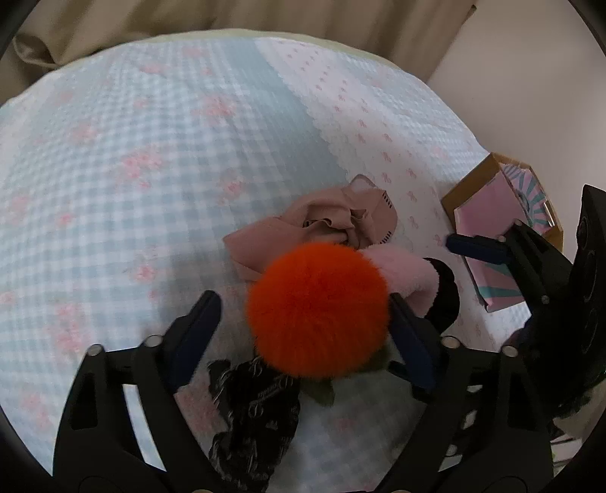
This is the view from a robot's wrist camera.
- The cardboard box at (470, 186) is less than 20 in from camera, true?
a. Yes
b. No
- a. Yes
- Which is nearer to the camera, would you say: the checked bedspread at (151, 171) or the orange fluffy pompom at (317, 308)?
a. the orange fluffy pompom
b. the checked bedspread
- a. the orange fluffy pompom
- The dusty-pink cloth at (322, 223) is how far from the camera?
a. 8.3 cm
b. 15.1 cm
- b. 15.1 cm
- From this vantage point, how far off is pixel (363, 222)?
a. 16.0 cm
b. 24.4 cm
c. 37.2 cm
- a. 16.0 cm
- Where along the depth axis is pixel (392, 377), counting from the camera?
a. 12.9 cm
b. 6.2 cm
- a. 12.9 cm
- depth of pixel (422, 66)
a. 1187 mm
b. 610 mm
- b. 610 mm
